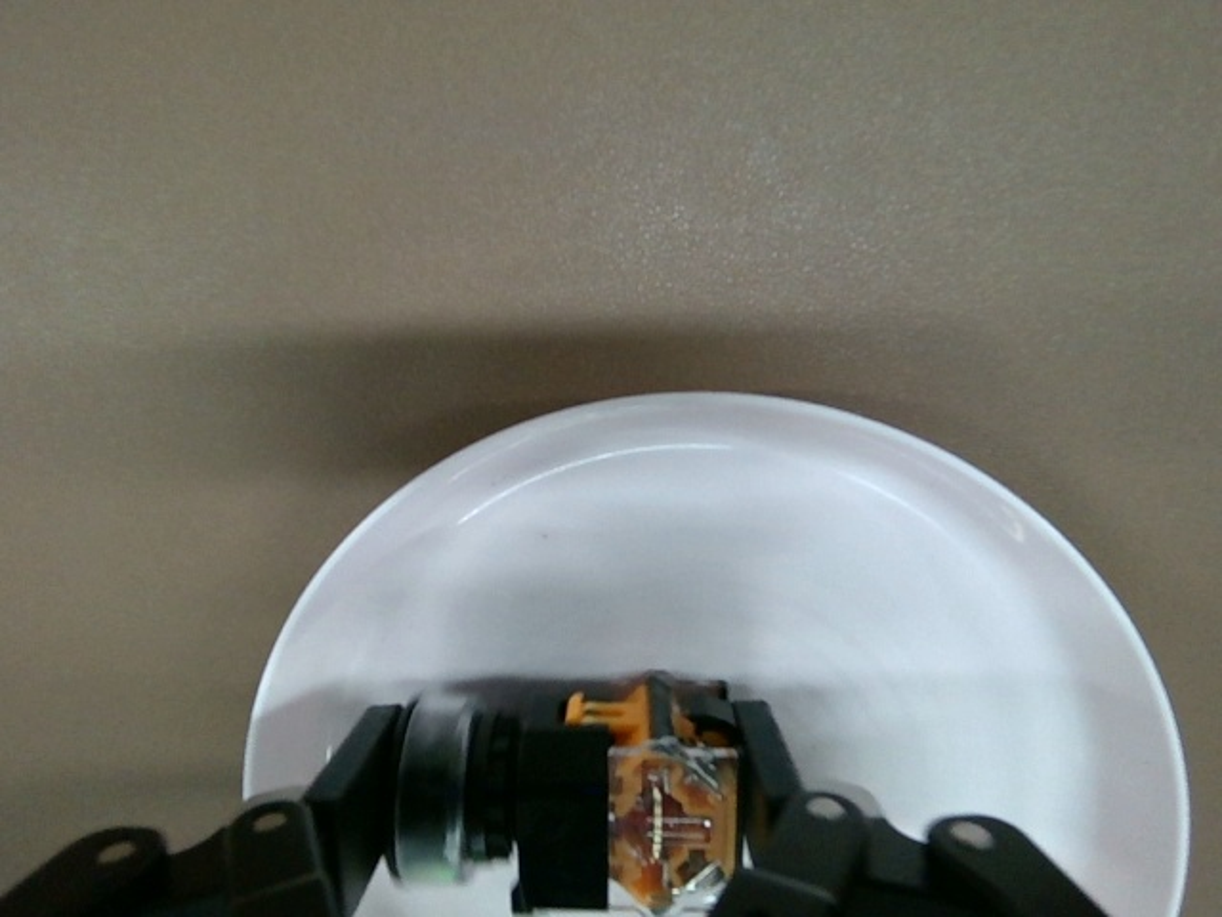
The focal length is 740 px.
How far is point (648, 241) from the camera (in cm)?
14.4
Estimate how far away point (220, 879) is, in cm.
9.9
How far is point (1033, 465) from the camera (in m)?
0.148
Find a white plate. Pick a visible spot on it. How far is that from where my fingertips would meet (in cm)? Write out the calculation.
Where the fingertips would meet: at (566, 730), depth ≈ 16.4 cm
White plate: at (787, 549), depth ≈ 15.0 cm
Ahead = object depth - fingertip depth = 15.0 - 16.4 = -1.4 cm
Right of the fingertips ≈ 4.6 cm
Down from the fingertips ≈ -4.2 cm
Total distance = sqrt(ahead^2 + right^2 + down^2) = sqrt((-1.4)^2 + 4.6^2 + (-4.2)^2) = 6.4 cm
